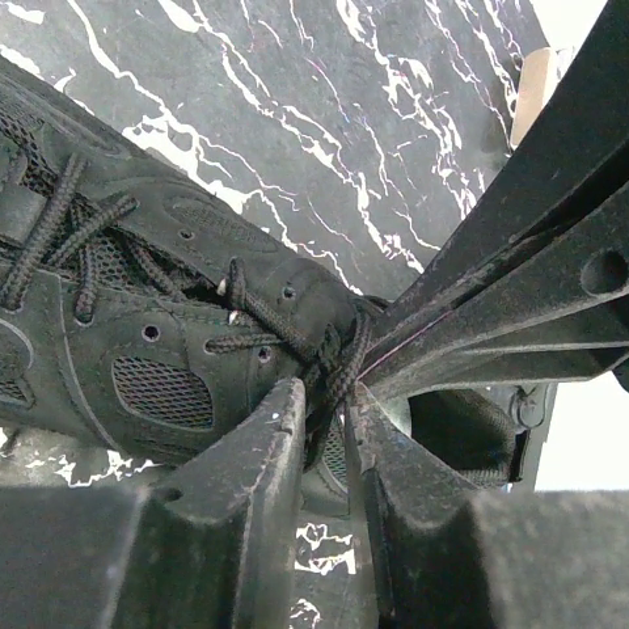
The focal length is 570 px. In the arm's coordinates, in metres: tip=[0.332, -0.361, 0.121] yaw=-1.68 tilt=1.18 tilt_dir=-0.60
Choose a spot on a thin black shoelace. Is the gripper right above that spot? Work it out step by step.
Thin black shoelace: at (330, 361)
Where the gripper would land: (121, 378)
Error right in the image: about 0.004 m
Error up in the image: about 0.007 m
Image right, in the arm's axes = (cos(yaw), sin(yaw)) = (cos(-1.68), sin(-1.68)) = (-0.109, -0.994)
Image up, in the arm's axes = (-sin(yaw), cos(yaw)) = (0.994, -0.109)
Move = error right * image right + error up * image up = 0.004 * (-0.109, -0.994) + 0.007 * (0.994, -0.109) = (0.007, -0.005) m
New position = tip + move = (0.332, -0.361) + (0.007, -0.005) = (0.339, -0.366) m
Distance to move = sqrt(0.007^2 + (-0.005)^2) = 0.009 m
Lined up (within 0.02 m)? 0.009 < 0.02, so yes
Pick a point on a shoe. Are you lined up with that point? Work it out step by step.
Shoe: at (33, 287)
Where the gripper would land: (121, 378)
Error right in the image: about -0.061 m
Error up in the image: about 0.023 m
Image right, in the arm's axes = (cos(yaw), sin(yaw)) = (cos(-1.68), sin(-1.68)) = (-0.109, -0.994)
Image up, in the arm's axes = (-sin(yaw), cos(yaw)) = (0.994, -0.109)
Move = error right * image right + error up * image up = -0.061 * (-0.109, -0.994) + 0.023 * (0.994, -0.109) = (0.030, 0.058) m
New position = tip + move = (0.332, -0.361) + (0.030, 0.058) = (0.362, -0.303) m
Distance to move = sqrt(0.030^2 + 0.058^2) = 0.065 m
Lined up (within 0.02 m)? 0.065 >= 0.02, so no
